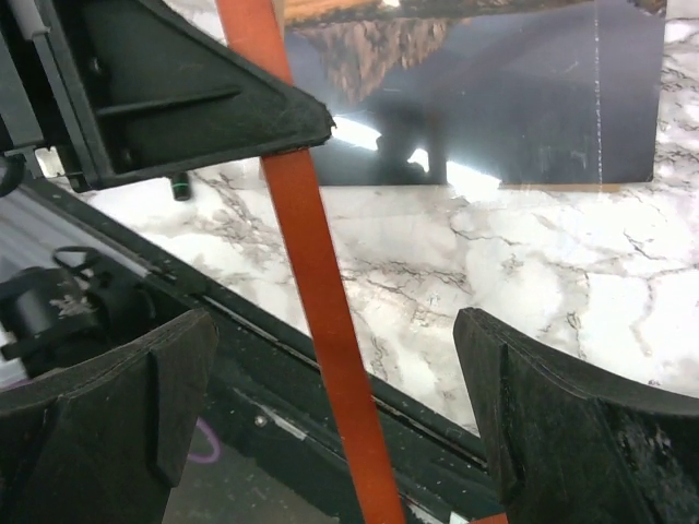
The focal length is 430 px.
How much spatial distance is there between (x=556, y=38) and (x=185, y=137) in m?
0.291

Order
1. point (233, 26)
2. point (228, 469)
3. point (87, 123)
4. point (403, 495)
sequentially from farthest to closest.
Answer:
point (228, 469) > point (403, 495) > point (233, 26) > point (87, 123)

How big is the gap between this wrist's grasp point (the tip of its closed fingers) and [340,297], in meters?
0.040

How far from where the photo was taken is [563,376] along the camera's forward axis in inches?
3.37

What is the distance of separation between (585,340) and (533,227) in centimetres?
9.4

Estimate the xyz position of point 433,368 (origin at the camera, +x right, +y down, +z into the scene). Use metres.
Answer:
(0.069, 0.089, 0.368)

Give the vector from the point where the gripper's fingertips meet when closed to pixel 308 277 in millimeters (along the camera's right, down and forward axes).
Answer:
(-13, -14, 35)

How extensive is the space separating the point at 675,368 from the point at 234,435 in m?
0.396

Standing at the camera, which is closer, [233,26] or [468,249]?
[233,26]

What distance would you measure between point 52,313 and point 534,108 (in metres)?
0.421

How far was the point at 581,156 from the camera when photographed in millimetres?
315

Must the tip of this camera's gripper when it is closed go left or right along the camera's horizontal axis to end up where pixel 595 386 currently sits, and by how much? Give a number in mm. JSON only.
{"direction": "right", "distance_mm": 51}

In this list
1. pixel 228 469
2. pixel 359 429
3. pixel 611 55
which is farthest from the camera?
pixel 228 469

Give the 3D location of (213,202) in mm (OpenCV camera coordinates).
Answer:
(-143, -64, 440)

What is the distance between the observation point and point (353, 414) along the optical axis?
0.205 meters

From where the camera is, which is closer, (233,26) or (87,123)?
(87,123)

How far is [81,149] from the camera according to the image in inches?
5.47

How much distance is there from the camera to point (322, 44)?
38.1cm

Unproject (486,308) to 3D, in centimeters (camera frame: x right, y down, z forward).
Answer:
(10.9, 3.6, 34.9)

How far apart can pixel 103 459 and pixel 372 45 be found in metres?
0.367

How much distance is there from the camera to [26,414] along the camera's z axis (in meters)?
0.065

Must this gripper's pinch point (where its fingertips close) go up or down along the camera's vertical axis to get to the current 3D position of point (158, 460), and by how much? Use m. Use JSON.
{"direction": "down", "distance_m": 0.029}

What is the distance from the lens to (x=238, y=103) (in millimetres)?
156

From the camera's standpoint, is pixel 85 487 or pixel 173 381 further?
pixel 173 381

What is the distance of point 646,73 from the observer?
0.298m

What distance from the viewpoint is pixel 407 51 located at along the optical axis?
0.354 m

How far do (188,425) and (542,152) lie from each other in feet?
1.009
